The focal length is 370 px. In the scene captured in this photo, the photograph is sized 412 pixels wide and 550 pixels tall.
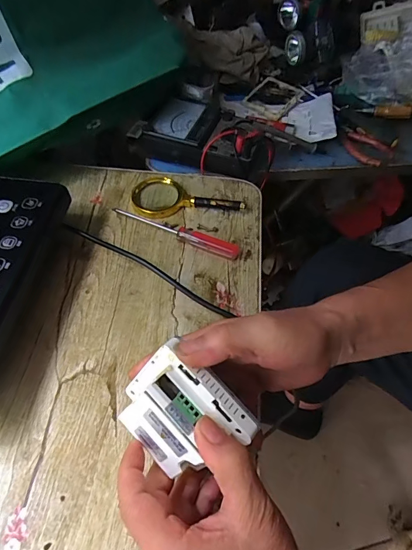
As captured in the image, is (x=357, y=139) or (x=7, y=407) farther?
(x=357, y=139)

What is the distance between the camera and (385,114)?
0.66m

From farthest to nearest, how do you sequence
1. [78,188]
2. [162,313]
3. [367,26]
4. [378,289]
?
[367,26]
[78,188]
[162,313]
[378,289]

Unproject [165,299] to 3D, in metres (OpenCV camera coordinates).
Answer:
(-0.045, 0.027, 0.416)

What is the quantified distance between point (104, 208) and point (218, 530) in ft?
1.29

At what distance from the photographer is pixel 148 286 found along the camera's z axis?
0.42 m

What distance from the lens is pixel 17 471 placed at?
31.4 cm

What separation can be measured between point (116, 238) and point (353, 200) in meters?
0.72

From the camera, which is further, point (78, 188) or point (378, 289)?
point (78, 188)

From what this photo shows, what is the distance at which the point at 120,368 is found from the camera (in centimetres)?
36.8

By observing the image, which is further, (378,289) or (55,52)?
(55,52)

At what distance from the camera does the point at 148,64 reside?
0.54m

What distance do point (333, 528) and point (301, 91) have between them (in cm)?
80.6

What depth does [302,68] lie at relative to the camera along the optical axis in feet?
2.37

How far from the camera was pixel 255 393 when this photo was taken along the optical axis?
0.33m

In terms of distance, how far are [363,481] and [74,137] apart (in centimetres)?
85.8

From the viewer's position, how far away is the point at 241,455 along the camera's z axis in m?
0.23

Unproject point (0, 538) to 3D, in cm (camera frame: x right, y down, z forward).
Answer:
(-16.0, 20.5, 28.6)

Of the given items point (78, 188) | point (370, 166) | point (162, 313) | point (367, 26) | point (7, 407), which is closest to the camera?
point (7, 407)

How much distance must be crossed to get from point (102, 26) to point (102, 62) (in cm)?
7.2

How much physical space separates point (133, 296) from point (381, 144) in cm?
47.3

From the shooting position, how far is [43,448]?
0.32 m

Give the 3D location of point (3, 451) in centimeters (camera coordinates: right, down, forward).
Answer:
(-17.7, 15.4, 32.2)
